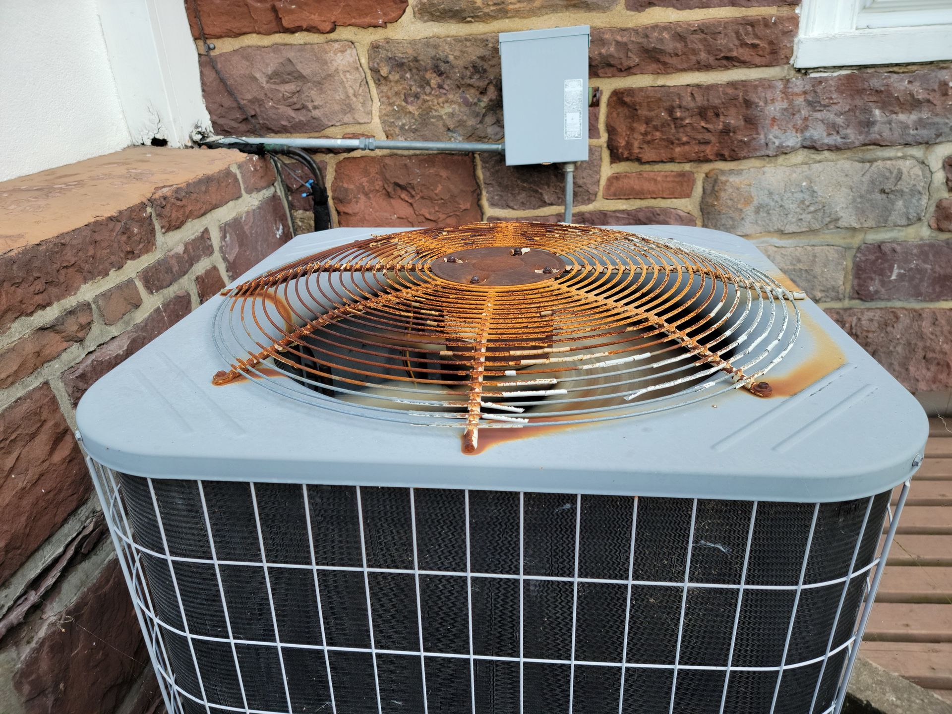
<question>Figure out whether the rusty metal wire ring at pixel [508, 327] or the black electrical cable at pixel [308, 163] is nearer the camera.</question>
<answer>The rusty metal wire ring.</answer>
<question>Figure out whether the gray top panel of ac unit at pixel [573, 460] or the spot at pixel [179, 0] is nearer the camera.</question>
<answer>The gray top panel of ac unit at pixel [573, 460].</answer>
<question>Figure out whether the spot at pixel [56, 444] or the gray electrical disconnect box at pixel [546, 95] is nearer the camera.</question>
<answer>The spot at pixel [56, 444].</answer>
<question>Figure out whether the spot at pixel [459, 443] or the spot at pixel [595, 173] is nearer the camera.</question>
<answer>The spot at pixel [459, 443].</answer>
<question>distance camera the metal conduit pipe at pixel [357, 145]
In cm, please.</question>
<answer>About 167 centimeters.</answer>
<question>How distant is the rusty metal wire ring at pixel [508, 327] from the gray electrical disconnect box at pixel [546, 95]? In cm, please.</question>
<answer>About 70 centimeters.</answer>
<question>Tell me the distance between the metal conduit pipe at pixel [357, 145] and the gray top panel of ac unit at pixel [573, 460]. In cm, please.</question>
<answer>About 99 centimeters.</answer>
